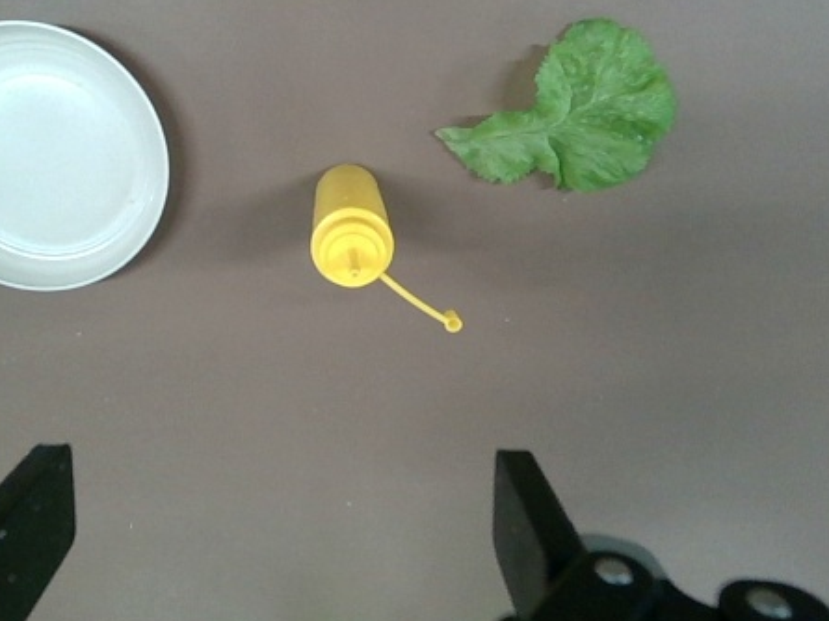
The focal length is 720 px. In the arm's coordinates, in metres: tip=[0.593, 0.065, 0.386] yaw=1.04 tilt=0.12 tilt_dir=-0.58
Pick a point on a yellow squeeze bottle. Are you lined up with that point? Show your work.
Yellow squeeze bottle: pixel (352, 224)
Where the gripper would land: (320, 163)
Error right in the image: about 0.019 m
Error up in the image: about -0.009 m
Image right, in the arm's axes = (cos(yaw), sin(yaw)) = (cos(1.04), sin(1.04)) = (0.506, 0.862)
Image up, in the arm's axes = (-sin(yaw), cos(yaw)) = (-0.862, 0.506)
Move = error right * image right + error up * image up = 0.019 * (0.506, 0.862) + (-0.009) * (-0.862, 0.506) = (0.017, 0.012) m
New position = tip + move = (0.593, 0.065) + (0.017, 0.012) = (0.610, 0.077) m
Length of the move = sqrt(0.017^2 + 0.012^2) = 0.021 m
Lined up (within 0.02 m)? 0.021 >= 0.02, so no
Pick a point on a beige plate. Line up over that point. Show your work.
Beige plate: pixel (32, 155)
Where the gripper would land: (320, 163)
Error right in the image: about -0.214 m
Error up in the image: about 0.010 m
Image right, in the arm's axes = (cos(yaw), sin(yaw)) = (cos(1.04), sin(1.04)) = (0.506, 0.862)
Image up, in the arm's axes = (-sin(yaw), cos(yaw)) = (-0.862, 0.506)
Move = error right * image right + error up * image up = -0.214 * (0.506, 0.862) + 0.010 * (-0.862, 0.506) = (-0.117, -0.179) m
New position = tip + move = (0.593, 0.065) + (-0.117, -0.179) = (0.476, -0.114) m
Length of the move = sqrt((-0.117)^2 + (-0.179)^2) = 0.214 m
Lined up before moving (within 0.02 m)? 0.214 >= 0.02, so no
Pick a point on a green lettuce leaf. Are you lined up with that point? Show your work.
Green lettuce leaf: pixel (577, 110)
Where the gripper would land: (320, 163)
Error right in the image: about 0.186 m
Error up in the image: about 0.039 m
Image right, in the arm's axes = (cos(yaw), sin(yaw)) = (cos(1.04), sin(1.04)) = (0.506, 0.862)
Image up, in the arm's axes = (-sin(yaw), cos(yaw)) = (-0.862, 0.506)
Move = error right * image right + error up * image up = 0.186 * (0.506, 0.862) + 0.039 * (-0.862, 0.506) = (0.060, 0.180) m
New position = tip + move = (0.593, 0.065) + (0.060, 0.180) = (0.653, 0.245) m
Length of the move = sqrt(0.060^2 + 0.180^2) = 0.190 m
Lined up (within 0.02 m)? 0.190 >= 0.02, so no
